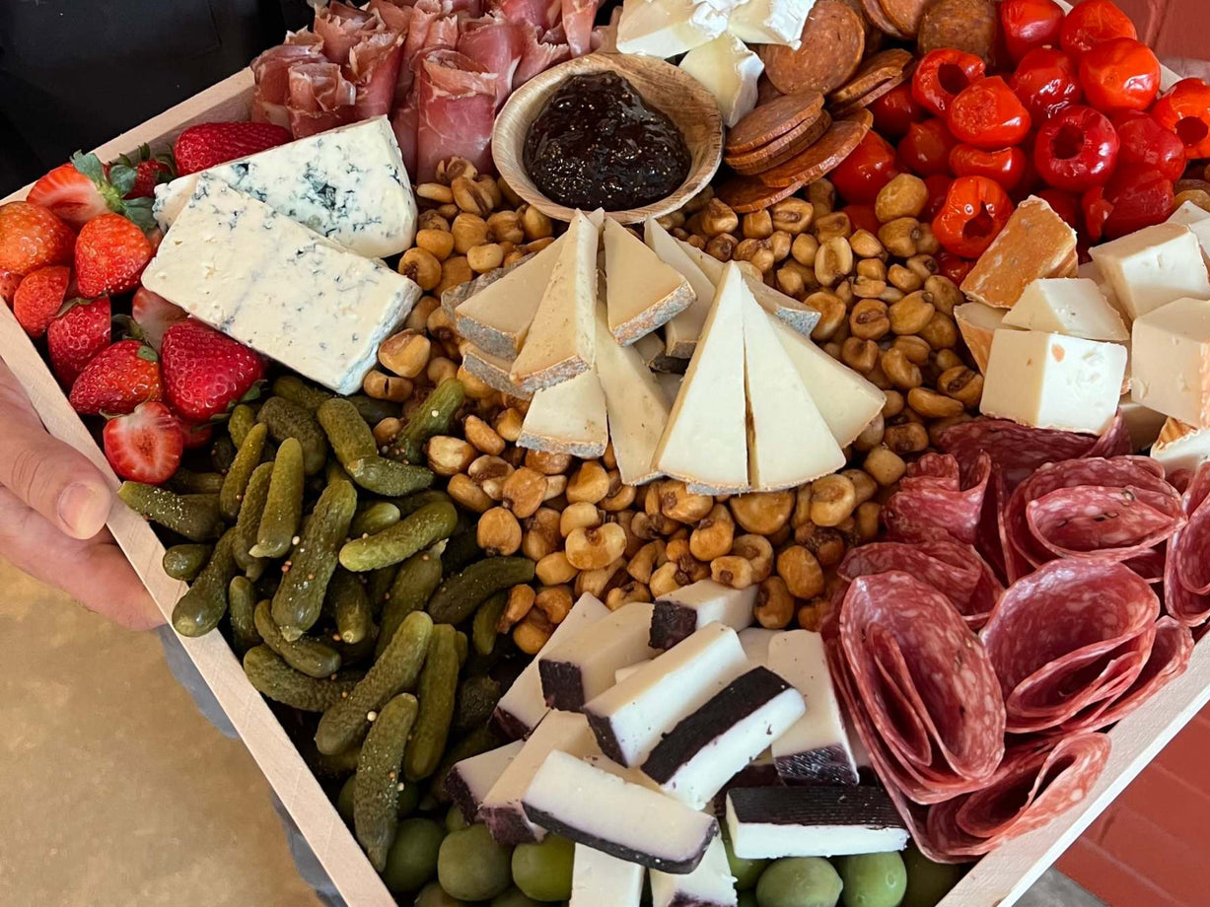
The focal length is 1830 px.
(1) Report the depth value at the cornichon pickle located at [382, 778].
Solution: 487 millimetres
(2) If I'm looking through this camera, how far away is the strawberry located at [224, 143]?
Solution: 597 millimetres
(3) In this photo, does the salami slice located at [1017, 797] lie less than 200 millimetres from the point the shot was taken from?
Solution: no
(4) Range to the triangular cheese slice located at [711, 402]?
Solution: 530 millimetres
